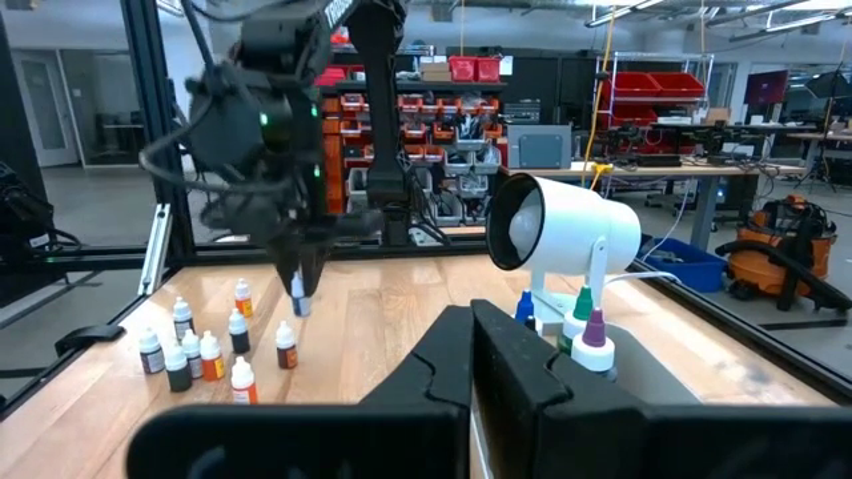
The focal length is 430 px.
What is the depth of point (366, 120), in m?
2.325
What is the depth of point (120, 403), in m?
0.382
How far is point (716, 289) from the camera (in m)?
2.597
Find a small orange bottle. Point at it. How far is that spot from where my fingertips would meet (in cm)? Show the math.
Where the fingertips would meet: pixel (470, 315), depth ≈ 10.9 cm
Small orange bottle: pixel (211, 351), depth ≈ 40.9 cm
Ahead = object depth - fingertip depth = 40.9 - 10.9 = 30.0 cm
Right of the fingertips ≈ -21.9 cm
Down from the fingertips ≈ 8.7 cm
Total distance = √(ahead² + right² + down²) = √(30.0² + (-21.9)² + 8.7²) = 38.1 cm
